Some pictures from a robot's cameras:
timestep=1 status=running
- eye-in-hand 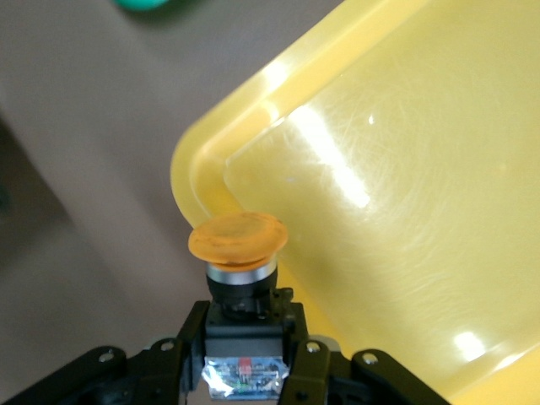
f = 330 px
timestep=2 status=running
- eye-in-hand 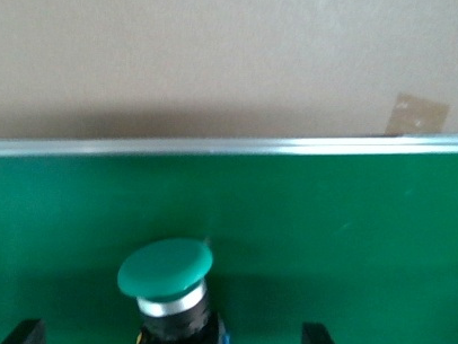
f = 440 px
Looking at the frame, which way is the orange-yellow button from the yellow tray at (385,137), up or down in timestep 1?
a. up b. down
b. down

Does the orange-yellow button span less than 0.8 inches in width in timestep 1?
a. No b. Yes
a. No

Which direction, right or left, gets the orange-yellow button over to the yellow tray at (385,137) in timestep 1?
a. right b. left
a. right

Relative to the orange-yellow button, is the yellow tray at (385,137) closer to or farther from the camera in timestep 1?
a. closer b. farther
b. farther

